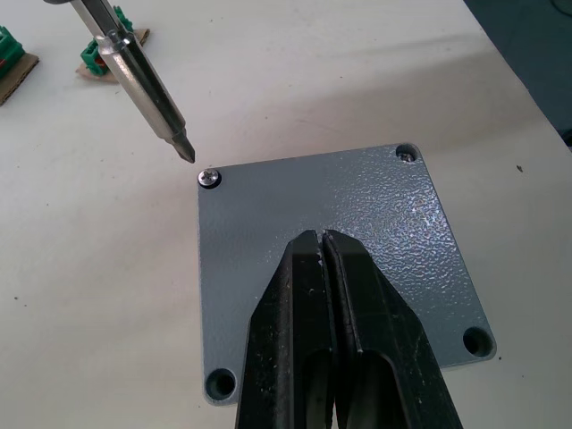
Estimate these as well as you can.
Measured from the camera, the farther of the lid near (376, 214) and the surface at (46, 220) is the surface at (46, 220).
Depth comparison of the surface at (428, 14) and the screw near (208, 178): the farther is the surface at (428, 14).
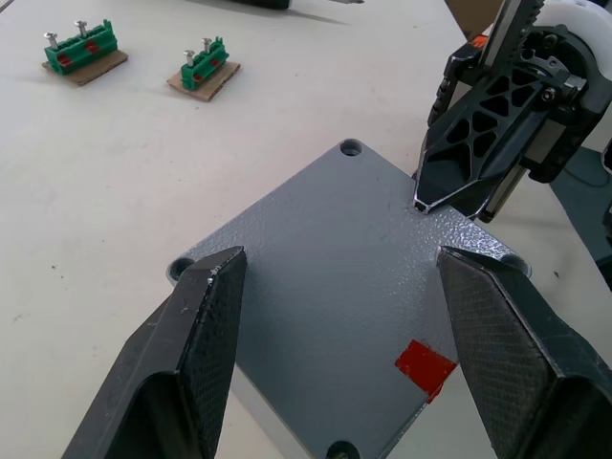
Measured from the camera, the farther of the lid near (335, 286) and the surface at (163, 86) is the surface at (163, 86).
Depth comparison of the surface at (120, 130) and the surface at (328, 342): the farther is the surface at (120, 130).
